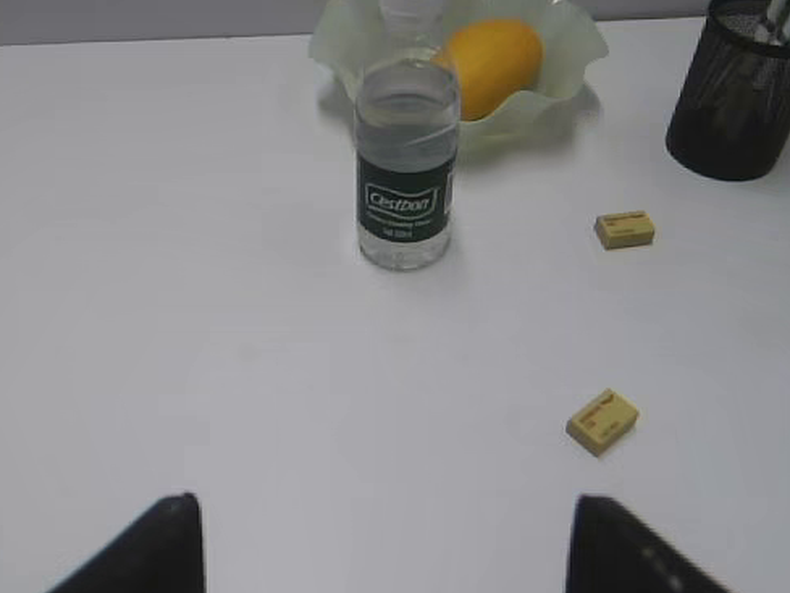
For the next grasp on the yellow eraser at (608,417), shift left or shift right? Right
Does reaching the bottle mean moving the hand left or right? Right
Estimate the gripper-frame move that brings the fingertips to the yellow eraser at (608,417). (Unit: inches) Right 4.5in, down 4.0in, forward 10.1in
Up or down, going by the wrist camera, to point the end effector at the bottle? Up
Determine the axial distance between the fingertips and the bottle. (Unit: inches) Approximately 12.7in
